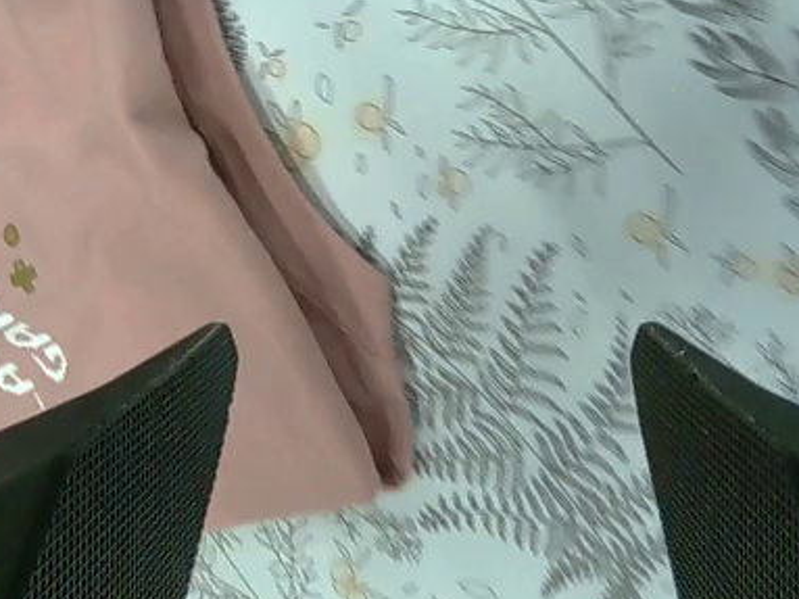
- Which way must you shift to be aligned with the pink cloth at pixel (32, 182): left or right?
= left
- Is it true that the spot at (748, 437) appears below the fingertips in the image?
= yes
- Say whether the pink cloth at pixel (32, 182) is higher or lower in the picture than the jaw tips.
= higher
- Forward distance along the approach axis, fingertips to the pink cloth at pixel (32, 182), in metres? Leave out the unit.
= 0.096
